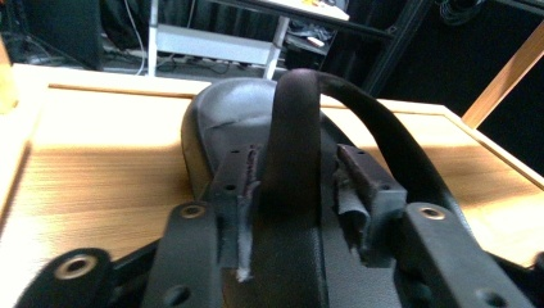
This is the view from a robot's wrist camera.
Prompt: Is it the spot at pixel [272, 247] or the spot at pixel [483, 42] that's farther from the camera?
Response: Farther: the spot at pixel [483, 42]

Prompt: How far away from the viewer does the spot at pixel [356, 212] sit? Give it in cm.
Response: About 7.9 centimetres.

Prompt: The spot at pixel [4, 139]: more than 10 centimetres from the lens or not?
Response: Yes.

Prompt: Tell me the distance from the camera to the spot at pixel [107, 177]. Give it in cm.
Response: 14.1 centimetres or so.

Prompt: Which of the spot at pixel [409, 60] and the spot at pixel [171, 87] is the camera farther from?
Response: Looks like the spot at pixel [409, 60].

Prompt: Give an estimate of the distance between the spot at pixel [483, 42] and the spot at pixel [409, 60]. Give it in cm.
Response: Straight line: 31.6 centimetres.

